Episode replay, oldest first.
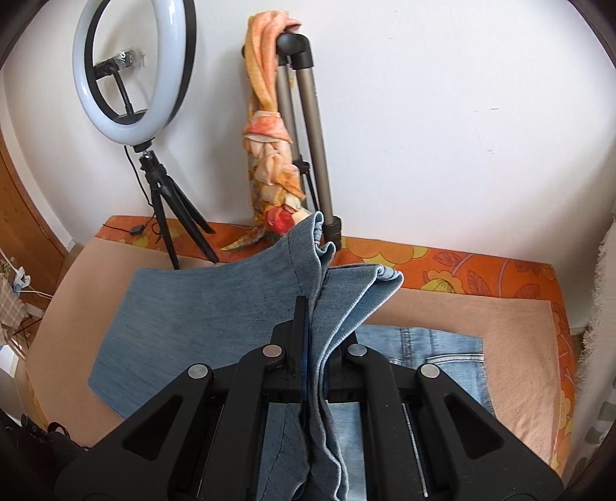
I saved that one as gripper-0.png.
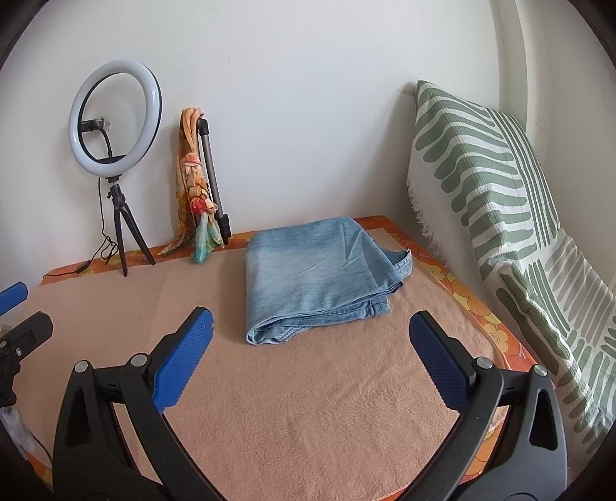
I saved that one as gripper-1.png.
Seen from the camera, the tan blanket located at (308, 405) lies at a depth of 0.241 m.
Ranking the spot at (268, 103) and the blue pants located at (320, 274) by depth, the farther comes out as the spot at (268, 103).
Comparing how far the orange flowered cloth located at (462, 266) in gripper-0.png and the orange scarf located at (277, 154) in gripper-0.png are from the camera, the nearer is the orange scarf.
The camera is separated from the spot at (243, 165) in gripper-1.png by 0.540 m.
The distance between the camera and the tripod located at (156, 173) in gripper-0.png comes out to 0.276 m.
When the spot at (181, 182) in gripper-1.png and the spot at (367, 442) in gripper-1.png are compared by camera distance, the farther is the spot at (181, 182) in gripper-1.png.
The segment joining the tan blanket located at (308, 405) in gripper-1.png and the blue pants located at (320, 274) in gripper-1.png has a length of 0.213 m.
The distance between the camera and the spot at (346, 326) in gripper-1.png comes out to 0.354 m.
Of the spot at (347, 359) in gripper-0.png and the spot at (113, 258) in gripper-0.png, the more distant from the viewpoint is the spot at (113, 258) in gripper-0.png.
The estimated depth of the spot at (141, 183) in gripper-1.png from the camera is 0.475 m.
